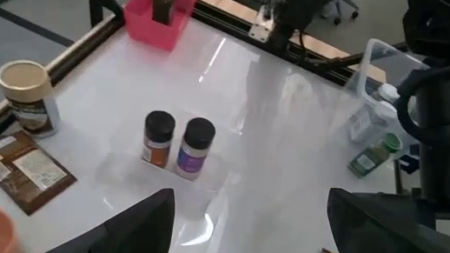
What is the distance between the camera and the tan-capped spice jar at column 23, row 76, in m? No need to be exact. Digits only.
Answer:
0.39
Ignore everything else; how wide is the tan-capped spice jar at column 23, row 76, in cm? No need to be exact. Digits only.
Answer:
6
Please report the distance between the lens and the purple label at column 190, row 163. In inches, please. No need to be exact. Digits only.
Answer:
18
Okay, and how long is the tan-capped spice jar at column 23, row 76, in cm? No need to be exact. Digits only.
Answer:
12
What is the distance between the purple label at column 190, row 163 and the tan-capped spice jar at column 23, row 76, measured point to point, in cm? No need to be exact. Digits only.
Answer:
26
